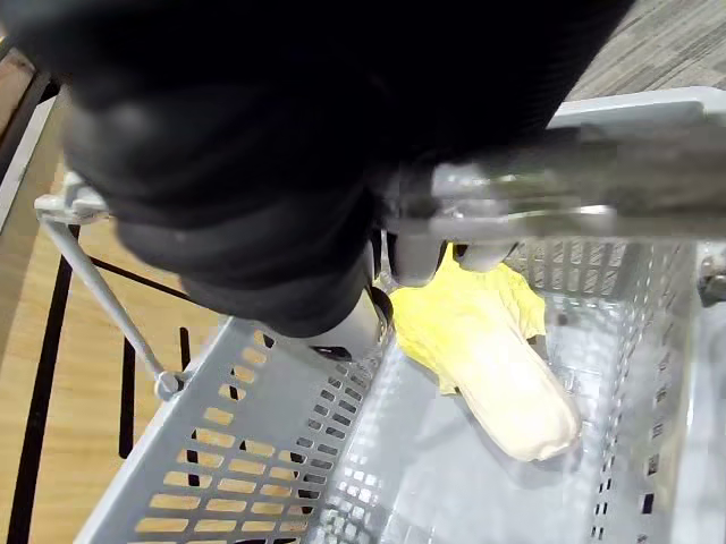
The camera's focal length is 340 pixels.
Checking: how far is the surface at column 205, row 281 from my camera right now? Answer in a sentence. Along the camera's viewing axis, the surface at column 205, row 281 is 0.067 m out.
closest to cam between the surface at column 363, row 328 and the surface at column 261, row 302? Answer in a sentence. Of the surface at column 363, row 328 and the surface at column 261, row 302, the lower depth value goes to the surface at column 261, row 302.
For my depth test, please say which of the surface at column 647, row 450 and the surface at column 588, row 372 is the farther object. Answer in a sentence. Checking the surface at column 647, row 450 against the surface at column 588, row 372, the farther from the camera turns out to be the surface at column 588, row 372.
